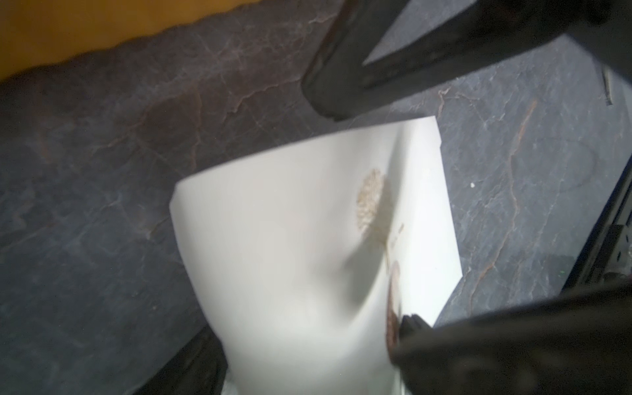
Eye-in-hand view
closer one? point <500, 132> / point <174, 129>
point <174, 129>
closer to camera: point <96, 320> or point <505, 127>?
point <96, 320>
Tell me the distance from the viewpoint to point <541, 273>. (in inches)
~8.1 in
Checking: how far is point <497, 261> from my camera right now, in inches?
~6.9 in
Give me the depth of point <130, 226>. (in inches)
~3.2 in
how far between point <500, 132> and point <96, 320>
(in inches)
~10.6 in
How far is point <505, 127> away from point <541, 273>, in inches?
~5.2 in
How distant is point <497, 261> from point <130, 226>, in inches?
~9.4 in
